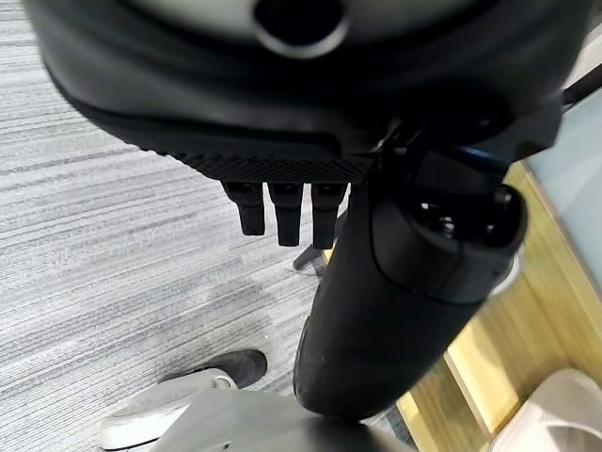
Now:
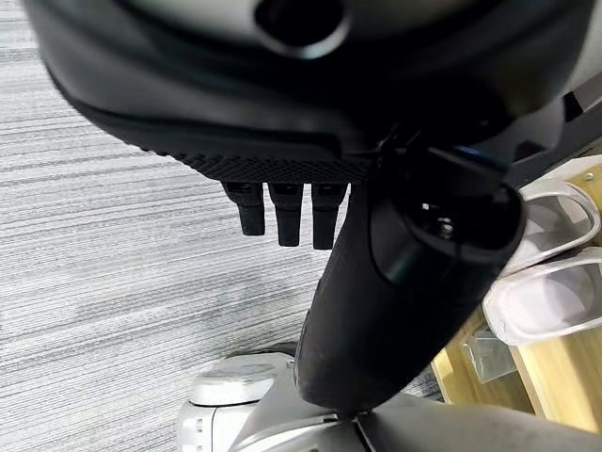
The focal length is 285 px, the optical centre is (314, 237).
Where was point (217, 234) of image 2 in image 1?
[130, 251]
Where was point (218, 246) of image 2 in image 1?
[133, 263]
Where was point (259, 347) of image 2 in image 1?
[193, 364]
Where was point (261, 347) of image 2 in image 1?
[197, 363]
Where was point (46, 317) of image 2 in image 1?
out of view
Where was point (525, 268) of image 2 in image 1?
hidden
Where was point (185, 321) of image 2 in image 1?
[104, 351]
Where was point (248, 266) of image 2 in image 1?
[171, 281]
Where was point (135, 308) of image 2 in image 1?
[40, 347]
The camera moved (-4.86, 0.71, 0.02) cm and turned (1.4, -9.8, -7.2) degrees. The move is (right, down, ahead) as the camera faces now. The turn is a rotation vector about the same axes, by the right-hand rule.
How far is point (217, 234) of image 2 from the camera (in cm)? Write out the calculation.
In image 1: (130, 251)
Lens distortion: small
With the camera's turn undone = (130, 251) rotated by (-1.4, 9.8, 7.2) degrees = (192, 238)
Parallax in x = 192 - 217 = -25 px
Pixels from centre = 192 - 314 = -122 px
Depth = (focal length × move right - pixels from centre × move ahead) / parallax = (285 × (-4.86) - (-122) × 0.02) / (-25) = (-1385.1 - (-2.44)) / (-25) = -1382.66 / (-25) = 55.3 cm
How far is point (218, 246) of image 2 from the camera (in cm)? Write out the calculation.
In image 1: (133, 263)
Lens distortion: small
With the camera's turn undone = (133, 263) rotated by (-1.4, 9.8, 7.2) degrees = (193, 249)
Parallax in x = 193 - 218 = -25 px
Pixels from centre = 193 - 314 = -121 px
Depth = (focal length × move right - pixels from centre × move ahead) / parallax = (285 × (-4.86) - (-121) × 0.02) / (-25) = (-1385.1 - (-2.42)) / (-25) = -1382.68 / (-25) = 55.3 cm
